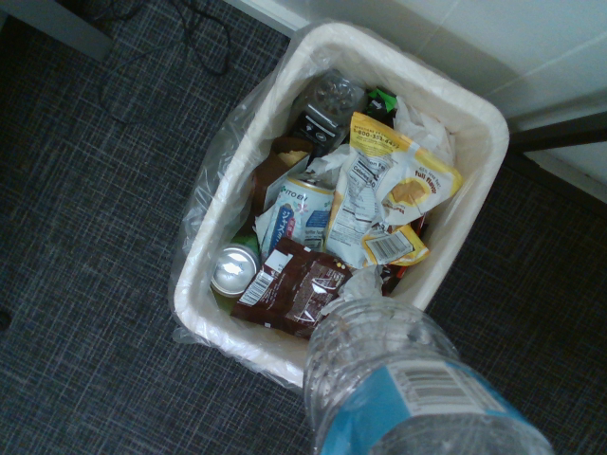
range to the surface at <81, 169>: 912 mm.
depth reading for the surface at <379, 281>: 612 mm.
camera-to-surface at <36, 182> distance: 917 mm.
Euclidean distance the surface at <36, 182> to the surface at <379, 281>: 602 mm.
spatial distance the surface at <81, 169> to the surface at <166, 437>: 459 mm.
